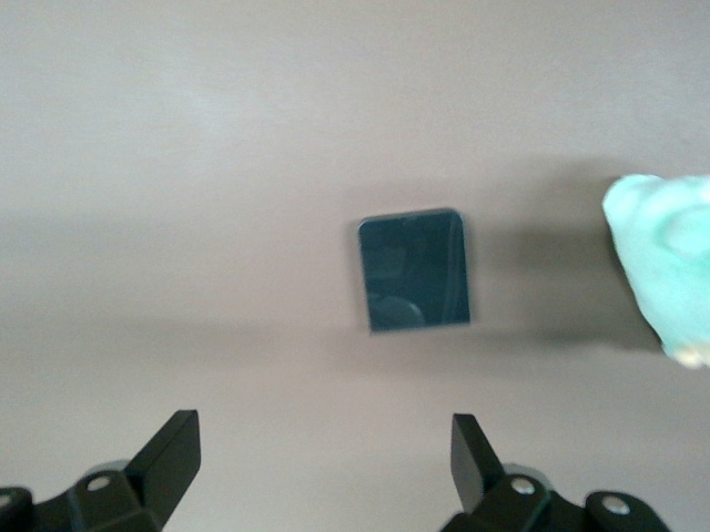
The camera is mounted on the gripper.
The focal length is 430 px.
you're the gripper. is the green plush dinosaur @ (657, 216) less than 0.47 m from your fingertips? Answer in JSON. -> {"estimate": true}
